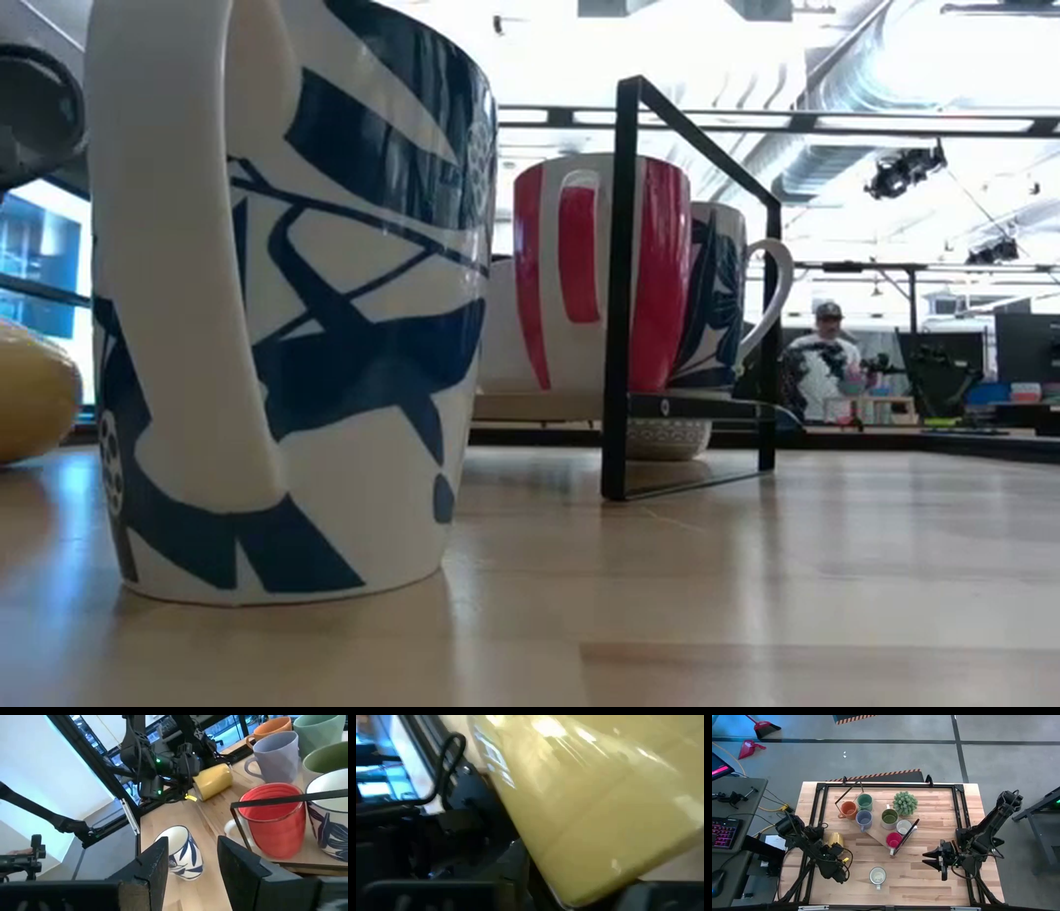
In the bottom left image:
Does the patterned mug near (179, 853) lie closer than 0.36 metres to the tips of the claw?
Yes.
